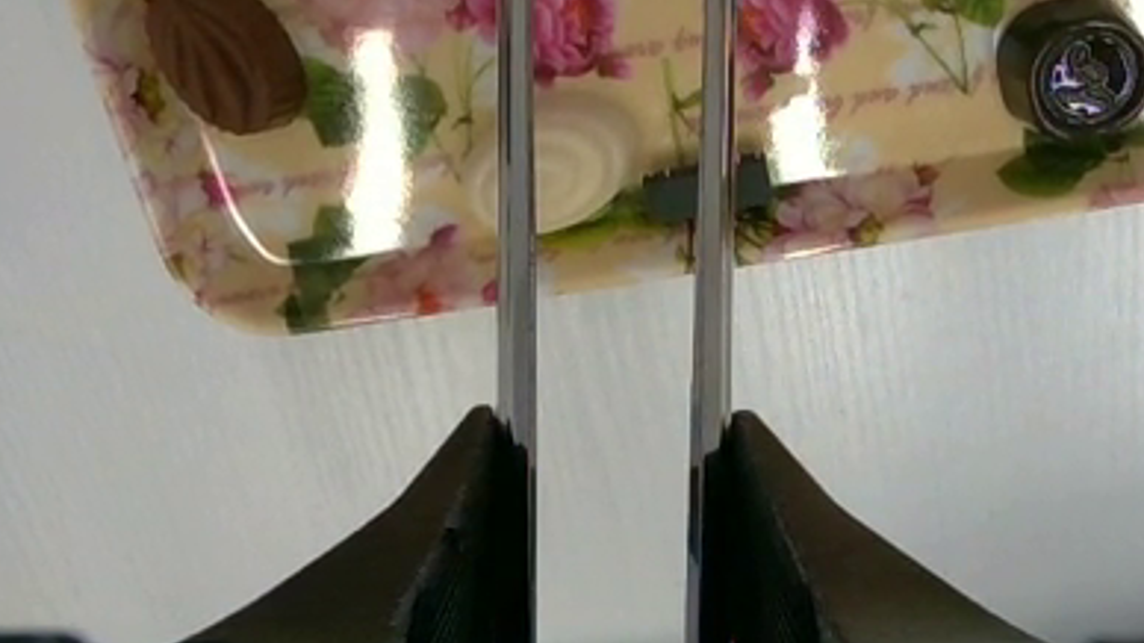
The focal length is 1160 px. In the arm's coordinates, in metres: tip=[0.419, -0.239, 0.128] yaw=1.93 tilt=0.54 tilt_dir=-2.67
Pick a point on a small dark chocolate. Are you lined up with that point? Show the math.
Small dark chocolate: pixel (1071, 57)
Spot straight below the gripper: (650, 229)
Error right in the picture ≈ 0.081 m
Error up in the picture ≈ 0.038 m
Picture right, in the arm's axes = (cos(yaw), sin(yaw)) = (cos(1.93), sin(1.93)) = (-0.352, 0.936)
Picture up, in the arm's axes = (-sin(yaw), cos(yaw)) = (-0.936, -0.352)
Move = error right × picture right + error up × picture up = 0.081 × (-0.352, 0.936) + 0.038 × (-0.936, -0.352) = (-0.064, 0.062) m
New position = tip + move = (0.419, -0.239) + (-0.064, 0.062) = (0.355, -0.177) m
Length of the move = √((-0.064)² + 0.062²) = 0.089 m
Lined up (within 0.02 m)? 0.089 ≥ 0.02, so no
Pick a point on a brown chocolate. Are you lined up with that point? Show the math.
Brown chocolate: pixel (228, 60)
Spot straight below the gripper: (650, 229)
Error right in the picture ≈ -0.083 m
Error up in the picture ≈ 0.035 m
Picture right, in the arm's axes = (cos(yaw), sin(yaw)) = (cos(1.93), sin(1.93)) = (-0.352, 0.936)
Picture up, in the arm's axes = (-sin(yaw), cos(yaw)) = (-0.936, -0.352)
Move = error right × picture right + error up × picture up = -0.083 × (-0.352, 0.936) + 0.035 × (-0.936, -0.352) = (-0.004, -0.090) m
New position = tip + move = (0.419, -0.239) + (-0.004, -0.090) = (0.415, -0.329) m
Length of the move = √((-0.004)² + (-0.090)²) = 0.090 m
Lined up (within 0.02 m)? 0.090 ≥ 0.02, so no
